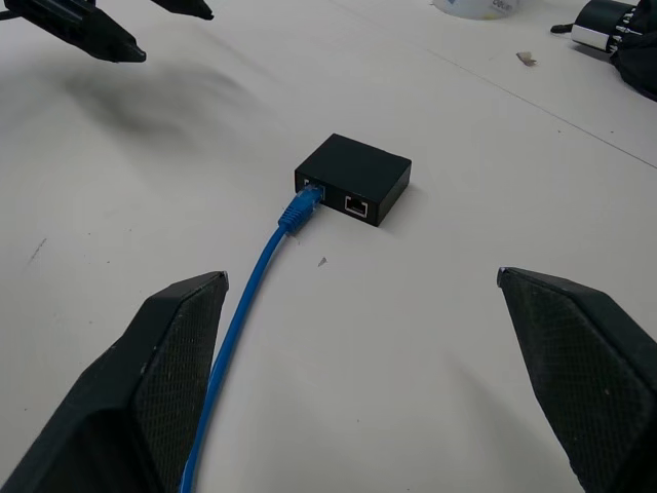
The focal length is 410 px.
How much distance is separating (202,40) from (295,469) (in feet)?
1.157

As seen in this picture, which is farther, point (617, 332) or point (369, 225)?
point (369, 225)

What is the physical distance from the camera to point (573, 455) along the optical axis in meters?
0.073

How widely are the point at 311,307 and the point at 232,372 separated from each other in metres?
0.043

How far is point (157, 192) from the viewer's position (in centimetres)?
23.1

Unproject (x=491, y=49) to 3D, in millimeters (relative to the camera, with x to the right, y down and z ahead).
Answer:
(150, -177, 363)

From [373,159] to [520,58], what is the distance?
0.222 m

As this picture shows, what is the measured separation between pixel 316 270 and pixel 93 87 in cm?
23.9

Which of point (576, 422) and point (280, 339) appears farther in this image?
point (280, 339)

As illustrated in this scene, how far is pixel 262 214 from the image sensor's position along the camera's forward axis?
221 millimetres

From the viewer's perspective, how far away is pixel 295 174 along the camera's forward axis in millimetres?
224

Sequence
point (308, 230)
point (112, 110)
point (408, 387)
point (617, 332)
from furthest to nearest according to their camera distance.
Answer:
point (112, 110) > point (308, 230) > point (408, 387) > point (617, 332)

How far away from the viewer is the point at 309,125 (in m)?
0.275

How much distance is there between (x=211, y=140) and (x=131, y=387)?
229 millimetres

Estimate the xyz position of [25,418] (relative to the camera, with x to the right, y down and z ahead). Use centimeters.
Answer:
(-11.1, 6.4, 14.9)

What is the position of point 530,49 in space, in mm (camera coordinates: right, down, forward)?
(186, -178, 365)

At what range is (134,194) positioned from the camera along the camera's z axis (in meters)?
0.230

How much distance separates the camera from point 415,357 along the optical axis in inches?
6.41

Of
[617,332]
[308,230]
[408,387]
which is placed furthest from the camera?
[308,230]

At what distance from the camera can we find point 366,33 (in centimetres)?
38.1

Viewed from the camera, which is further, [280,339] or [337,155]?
[337,155]

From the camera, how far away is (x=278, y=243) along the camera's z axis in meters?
0.204
